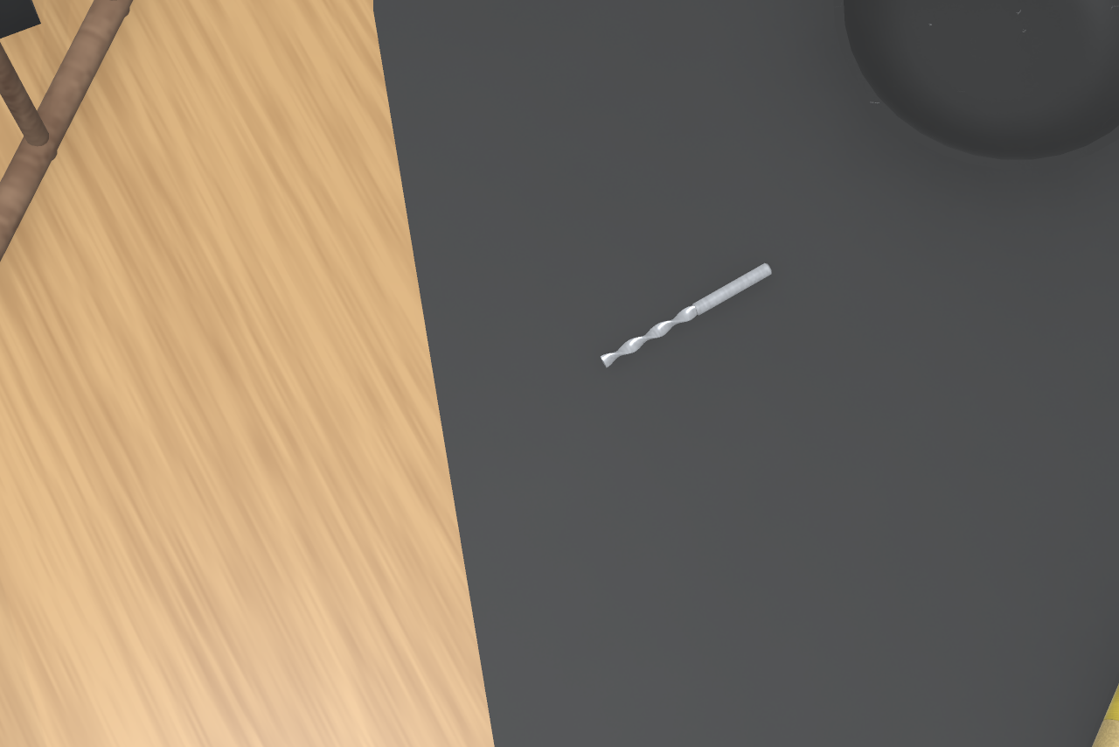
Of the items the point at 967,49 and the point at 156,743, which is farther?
the point at 967,49

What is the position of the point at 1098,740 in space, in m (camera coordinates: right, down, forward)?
(0.144, 0.098, 0.559)

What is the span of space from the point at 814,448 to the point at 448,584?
0.111 m

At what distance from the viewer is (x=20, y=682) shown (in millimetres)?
575

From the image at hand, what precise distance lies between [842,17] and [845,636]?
182mm

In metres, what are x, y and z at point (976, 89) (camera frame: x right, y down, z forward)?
(0.125, -0.085, 0.628)

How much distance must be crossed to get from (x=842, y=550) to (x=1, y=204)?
26.1cm

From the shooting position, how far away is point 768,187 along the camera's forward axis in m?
0.622

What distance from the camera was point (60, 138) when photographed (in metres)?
0.619

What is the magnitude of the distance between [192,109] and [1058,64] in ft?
0.857

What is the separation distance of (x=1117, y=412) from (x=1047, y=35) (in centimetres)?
11.9

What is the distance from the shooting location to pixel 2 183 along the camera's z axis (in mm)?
610

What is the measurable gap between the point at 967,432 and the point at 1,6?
31.0 centimetres

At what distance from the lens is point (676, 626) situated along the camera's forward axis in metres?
0.580

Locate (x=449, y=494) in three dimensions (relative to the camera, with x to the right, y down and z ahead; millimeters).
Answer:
(-31, 34, 592)

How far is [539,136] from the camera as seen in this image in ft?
2.057

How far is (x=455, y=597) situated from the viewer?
22.94 inches

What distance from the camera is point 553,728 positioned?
1.873 ft

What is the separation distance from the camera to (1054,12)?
63.6 centimetres

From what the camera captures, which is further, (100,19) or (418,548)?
(100,19)
